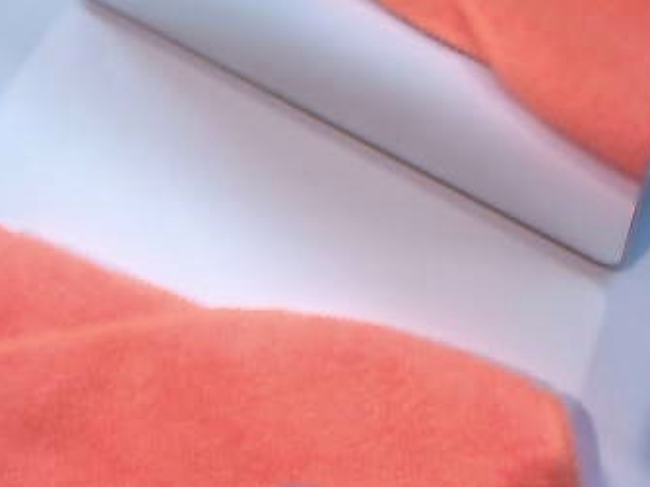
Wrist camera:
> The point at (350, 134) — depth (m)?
Roughly 0.246 m from the viewpoint.
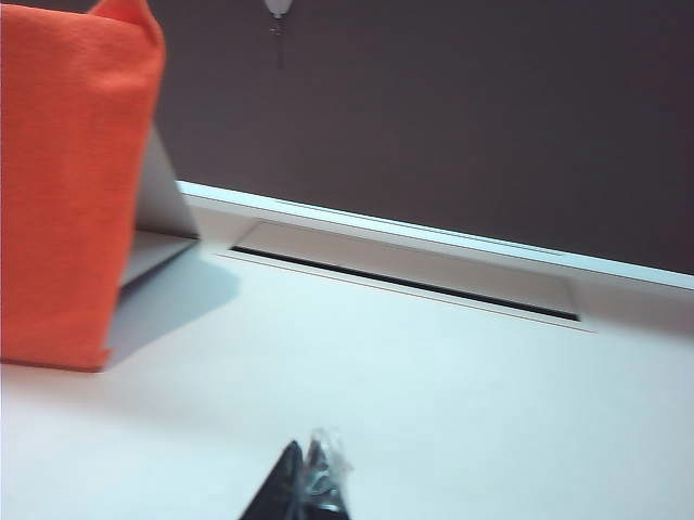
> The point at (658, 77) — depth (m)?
Roughly 0.499 m from the viewpoint.
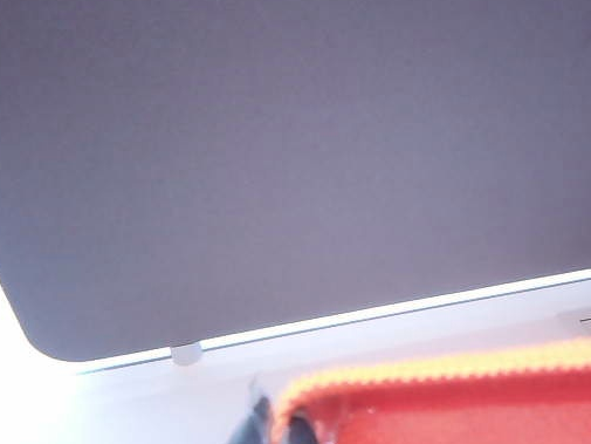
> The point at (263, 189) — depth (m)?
Roughly 0.354 m from the viewpoint.
